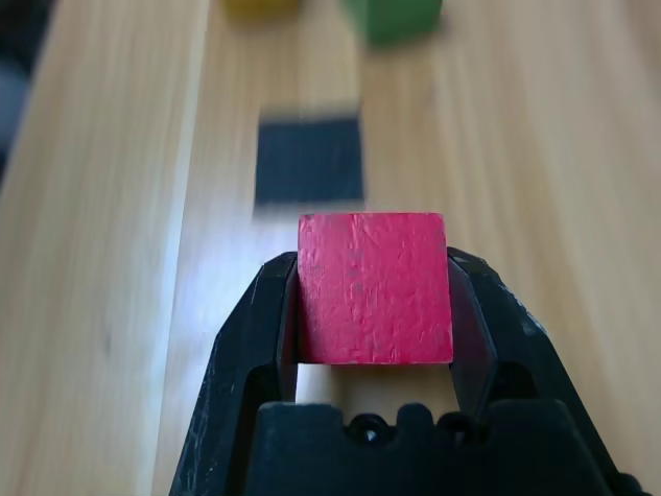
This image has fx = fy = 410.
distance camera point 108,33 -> Approximately 23.0cm.
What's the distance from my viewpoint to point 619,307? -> Looks like 15.5cm.
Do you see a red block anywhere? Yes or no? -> Yes.
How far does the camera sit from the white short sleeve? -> I'd need a view that shows the white short sleeve, and this one doesn't.
